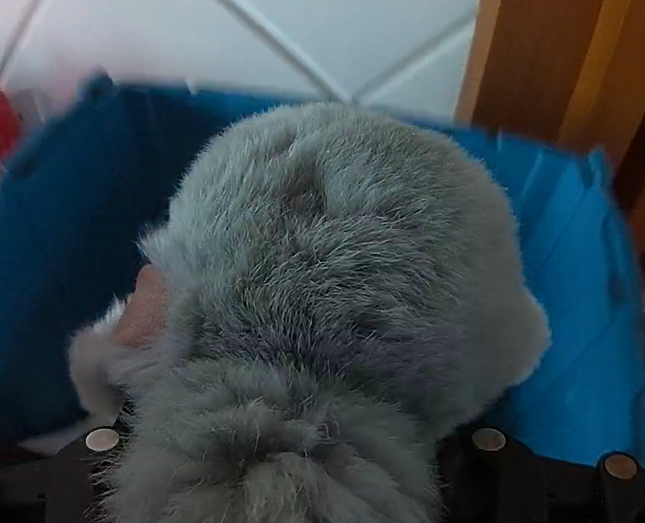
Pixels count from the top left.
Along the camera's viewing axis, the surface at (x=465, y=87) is 0.489 metres out.
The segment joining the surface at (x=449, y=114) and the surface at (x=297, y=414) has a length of 0.598 metres.
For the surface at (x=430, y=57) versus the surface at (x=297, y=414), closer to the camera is the surface at (x=297, y=414).
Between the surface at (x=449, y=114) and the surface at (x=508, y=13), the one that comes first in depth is the surface at (x=508, y=13).
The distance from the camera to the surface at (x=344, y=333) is 0.078 metres.
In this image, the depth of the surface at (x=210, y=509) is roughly 0.059 metres.
